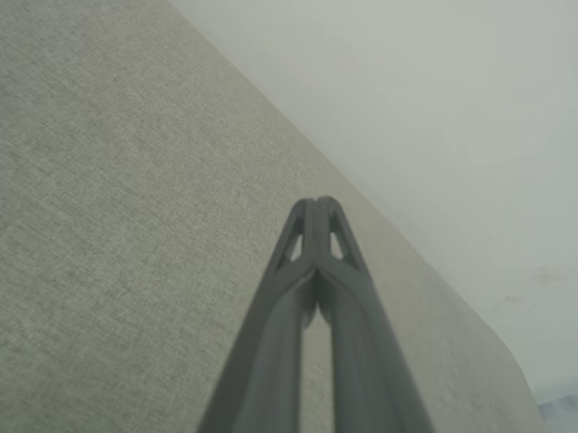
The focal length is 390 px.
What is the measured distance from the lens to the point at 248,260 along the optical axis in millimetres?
255

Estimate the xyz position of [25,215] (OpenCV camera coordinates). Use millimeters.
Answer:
(-113, -1, 178)

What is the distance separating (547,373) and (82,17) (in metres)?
1.27

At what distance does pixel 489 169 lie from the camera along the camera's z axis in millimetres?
643

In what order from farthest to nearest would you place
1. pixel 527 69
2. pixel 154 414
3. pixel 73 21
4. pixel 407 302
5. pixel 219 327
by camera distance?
pixel 527 69 → pixel 407 302 → pixel 73 21 → pixel 219 327 → pixel 154 414

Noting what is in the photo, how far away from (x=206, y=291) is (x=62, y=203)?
0.08m

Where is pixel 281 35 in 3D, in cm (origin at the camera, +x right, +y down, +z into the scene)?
(-1.2, -27.3, 55.9)

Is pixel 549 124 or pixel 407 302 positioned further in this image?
pixel 549 124

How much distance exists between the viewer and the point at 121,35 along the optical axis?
0.927 ft

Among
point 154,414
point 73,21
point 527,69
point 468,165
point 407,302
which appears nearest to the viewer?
point 154,414

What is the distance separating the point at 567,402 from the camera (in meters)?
1.11

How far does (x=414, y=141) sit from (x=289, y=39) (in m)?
0.27

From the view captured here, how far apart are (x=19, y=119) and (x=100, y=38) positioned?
0.10 m

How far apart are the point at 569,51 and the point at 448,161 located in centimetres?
24.6

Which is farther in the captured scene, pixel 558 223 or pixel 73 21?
pixel 558 223

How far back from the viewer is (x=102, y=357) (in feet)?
0.57

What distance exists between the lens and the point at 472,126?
23.58 inches

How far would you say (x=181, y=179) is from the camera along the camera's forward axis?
24.9 centimetres

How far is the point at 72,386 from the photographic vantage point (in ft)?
0.54

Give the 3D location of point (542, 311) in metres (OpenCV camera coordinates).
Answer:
(0.594, 0.226, 0.854)

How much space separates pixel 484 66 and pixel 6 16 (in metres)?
0.57

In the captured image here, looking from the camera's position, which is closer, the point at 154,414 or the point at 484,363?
the point at 154,414

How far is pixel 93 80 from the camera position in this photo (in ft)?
0.79
